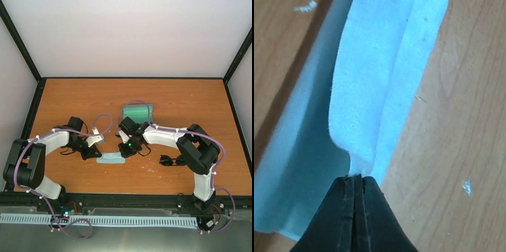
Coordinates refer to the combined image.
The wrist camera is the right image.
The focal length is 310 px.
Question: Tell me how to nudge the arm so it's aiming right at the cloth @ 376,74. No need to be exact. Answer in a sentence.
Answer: To aim the arm at the cloth @ 376,74, jog it 1 centimeter to the right and 2 centimeters up.

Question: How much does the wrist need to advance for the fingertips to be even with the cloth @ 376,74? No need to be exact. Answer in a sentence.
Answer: The approach depth from the fingertips to the cloth @ 376,74 is about 4 centimeters.

